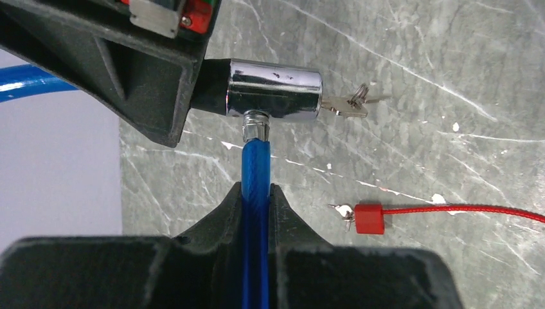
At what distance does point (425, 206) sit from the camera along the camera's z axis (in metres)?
0.31

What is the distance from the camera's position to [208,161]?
1.509 feet

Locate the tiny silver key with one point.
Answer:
(344,106)

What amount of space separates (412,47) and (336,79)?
0.277 ft

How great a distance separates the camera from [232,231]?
84mm

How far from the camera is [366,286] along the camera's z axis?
3.1 centimetres

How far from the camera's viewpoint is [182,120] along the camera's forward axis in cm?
11.6

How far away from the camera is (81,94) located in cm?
50.0

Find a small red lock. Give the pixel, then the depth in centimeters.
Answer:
(369, 219), 32.3 centimeters

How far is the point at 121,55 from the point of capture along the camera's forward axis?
8.6cm

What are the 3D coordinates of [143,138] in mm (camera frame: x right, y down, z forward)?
(-248, -34, 536)

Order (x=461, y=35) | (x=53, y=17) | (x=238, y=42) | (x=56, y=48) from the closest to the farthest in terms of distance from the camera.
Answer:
(x=53, y=17) → (x=56, y=48) → (x=461, y=35) → (x=238, y=42)

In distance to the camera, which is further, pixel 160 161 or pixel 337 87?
pixel 160 161

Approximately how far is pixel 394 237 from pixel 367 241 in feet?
0.11

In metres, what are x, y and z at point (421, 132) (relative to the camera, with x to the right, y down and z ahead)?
(0.160, -0.026, 0.294)

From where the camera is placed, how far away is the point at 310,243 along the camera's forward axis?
0.07 meters

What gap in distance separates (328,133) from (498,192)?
182 millimetres

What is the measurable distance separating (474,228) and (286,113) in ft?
0.91

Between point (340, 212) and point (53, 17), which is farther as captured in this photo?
point (340, 212)
